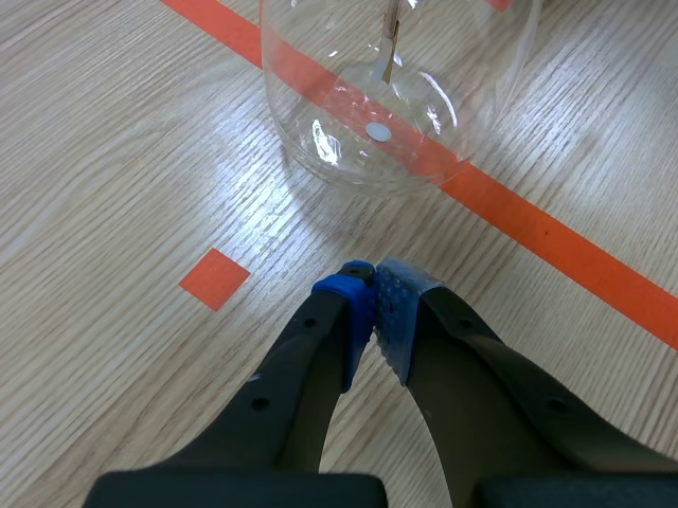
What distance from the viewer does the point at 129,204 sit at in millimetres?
176

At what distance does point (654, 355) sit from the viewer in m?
0.156

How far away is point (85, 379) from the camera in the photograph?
5.88 inches

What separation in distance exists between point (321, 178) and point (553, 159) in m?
0.106

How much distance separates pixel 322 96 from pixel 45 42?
0.478 ft

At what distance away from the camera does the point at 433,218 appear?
6.92 inches

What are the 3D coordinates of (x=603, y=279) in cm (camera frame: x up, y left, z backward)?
(-0.7, -10.6, -16.7)

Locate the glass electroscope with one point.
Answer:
[392, 106]

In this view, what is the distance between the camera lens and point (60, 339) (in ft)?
0.507

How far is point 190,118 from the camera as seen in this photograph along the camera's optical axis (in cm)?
19.3

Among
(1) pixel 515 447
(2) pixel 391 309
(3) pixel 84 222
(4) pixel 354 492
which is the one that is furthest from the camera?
(3) pixel 84 222

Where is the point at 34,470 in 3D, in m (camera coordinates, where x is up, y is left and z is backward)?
(-0.070, 0.103, -0.138)

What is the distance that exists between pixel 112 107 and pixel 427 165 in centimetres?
14.9

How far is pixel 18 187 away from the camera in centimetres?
17.8

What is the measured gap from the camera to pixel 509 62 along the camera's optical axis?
0.686ft

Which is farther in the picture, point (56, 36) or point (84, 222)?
point (56, 36)

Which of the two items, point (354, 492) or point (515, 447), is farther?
point (515, 447)
